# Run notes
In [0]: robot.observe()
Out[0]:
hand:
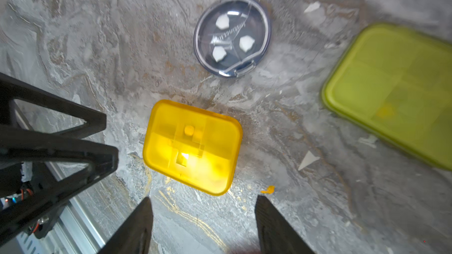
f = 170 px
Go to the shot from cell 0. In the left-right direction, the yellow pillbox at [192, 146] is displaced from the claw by 0.5 in to the left.
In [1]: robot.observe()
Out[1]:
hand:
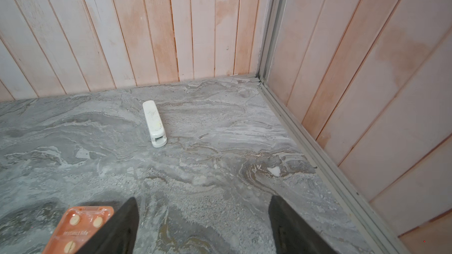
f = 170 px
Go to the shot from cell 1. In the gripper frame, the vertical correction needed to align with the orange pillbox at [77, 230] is 5.6 in down.
